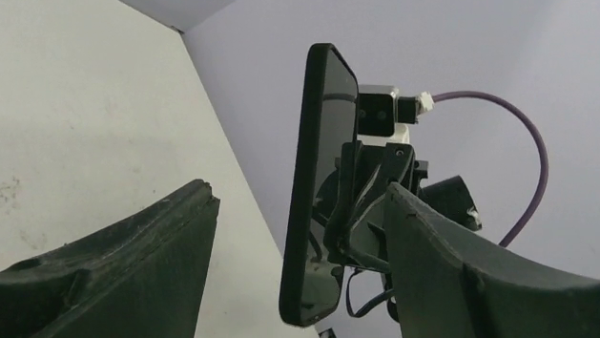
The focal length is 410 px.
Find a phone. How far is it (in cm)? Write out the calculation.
Position in the image: (328, 121)
Edge pixels: (306, 324), (338, 51)
Apparent size = sqrt((338 - 306)**2 + (324 - 51)**2) = 275 px
Physical size ~ 14.7 cm
Distance = focal length * physical size / apparent size = 410 * 14.7 / 275 = 21.9 cm
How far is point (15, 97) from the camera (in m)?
0.412
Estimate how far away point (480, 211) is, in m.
0.805
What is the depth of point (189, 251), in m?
0.118
